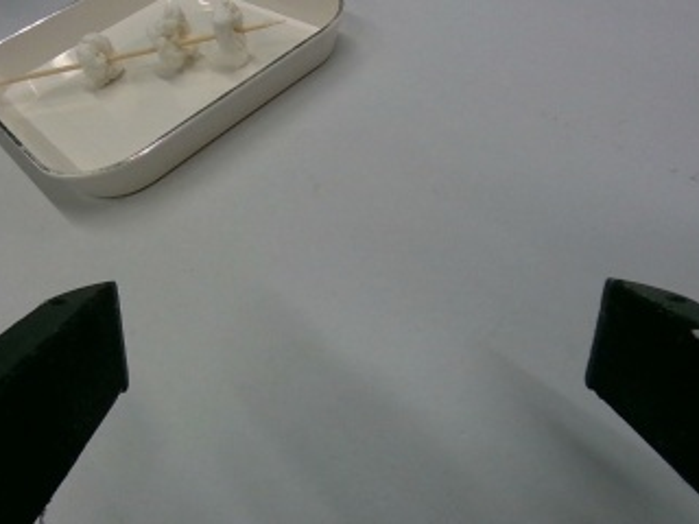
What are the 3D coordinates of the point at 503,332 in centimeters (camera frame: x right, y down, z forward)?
(3.9, 1.8, 12.6)

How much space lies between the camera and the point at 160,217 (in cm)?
16.5

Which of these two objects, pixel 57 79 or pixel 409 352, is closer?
pixel 409 352

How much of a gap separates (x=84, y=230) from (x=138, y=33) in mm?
143

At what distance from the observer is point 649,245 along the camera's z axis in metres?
0.138

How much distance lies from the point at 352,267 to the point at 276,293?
0.079 feet

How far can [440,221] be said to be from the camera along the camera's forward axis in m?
0.151

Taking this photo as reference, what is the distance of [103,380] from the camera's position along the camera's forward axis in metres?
0.079

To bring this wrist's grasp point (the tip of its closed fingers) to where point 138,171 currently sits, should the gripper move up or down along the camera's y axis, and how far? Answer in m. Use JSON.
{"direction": "up", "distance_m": 0.039}

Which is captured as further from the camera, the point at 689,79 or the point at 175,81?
the point at 175,81

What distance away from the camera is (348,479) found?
0.353ft

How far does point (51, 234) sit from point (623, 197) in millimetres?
193

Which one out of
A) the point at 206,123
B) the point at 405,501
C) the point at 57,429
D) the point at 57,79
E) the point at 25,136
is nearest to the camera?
the point at 57,429

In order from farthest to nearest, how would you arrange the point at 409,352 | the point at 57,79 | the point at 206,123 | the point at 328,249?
1. the point at 57,79
2. the point at 206,123
3. the point at 328,249
4. the point at 409,352

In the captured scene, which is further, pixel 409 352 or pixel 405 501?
pixel 409 352

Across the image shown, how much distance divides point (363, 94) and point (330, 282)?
0.307 ft

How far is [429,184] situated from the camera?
0.529 feet

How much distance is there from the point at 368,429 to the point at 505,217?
0.077 meters

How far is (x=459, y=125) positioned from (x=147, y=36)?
17.8 cm

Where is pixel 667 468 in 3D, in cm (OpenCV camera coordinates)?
(6.6, 4.3, 10.4)

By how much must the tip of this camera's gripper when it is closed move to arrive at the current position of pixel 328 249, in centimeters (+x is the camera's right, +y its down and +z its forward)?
(-0.6, -1.0, 3.6)

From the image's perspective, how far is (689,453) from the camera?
72 millimetres

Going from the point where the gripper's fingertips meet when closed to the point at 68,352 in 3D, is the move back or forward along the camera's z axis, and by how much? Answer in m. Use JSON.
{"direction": "back", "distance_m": 0.044}

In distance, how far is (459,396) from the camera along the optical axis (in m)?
0.117

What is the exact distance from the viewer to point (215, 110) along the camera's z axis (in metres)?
0.174

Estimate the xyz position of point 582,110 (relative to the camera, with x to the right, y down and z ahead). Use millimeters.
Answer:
(82, -54, 176)

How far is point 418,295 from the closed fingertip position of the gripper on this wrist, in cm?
3.0
